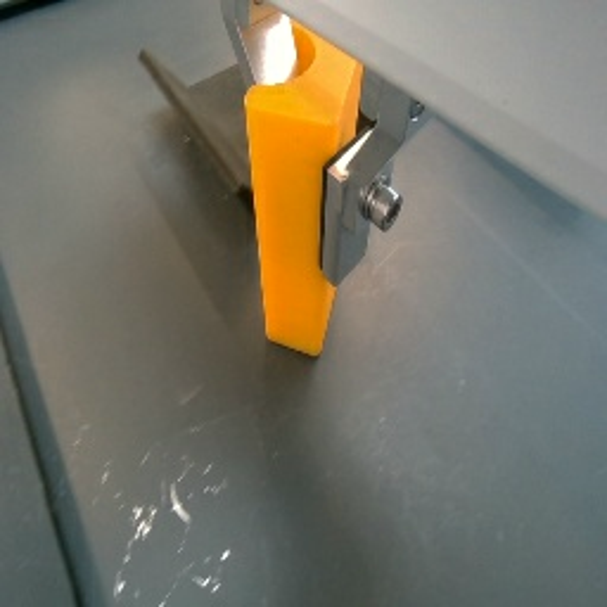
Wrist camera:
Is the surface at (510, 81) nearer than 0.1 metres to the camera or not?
yes

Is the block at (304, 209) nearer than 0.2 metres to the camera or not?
yes

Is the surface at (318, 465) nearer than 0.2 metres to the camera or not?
yes

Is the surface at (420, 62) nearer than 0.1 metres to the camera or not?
yes

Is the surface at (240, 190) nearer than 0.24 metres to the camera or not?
yes

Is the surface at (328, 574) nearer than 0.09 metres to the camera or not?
no

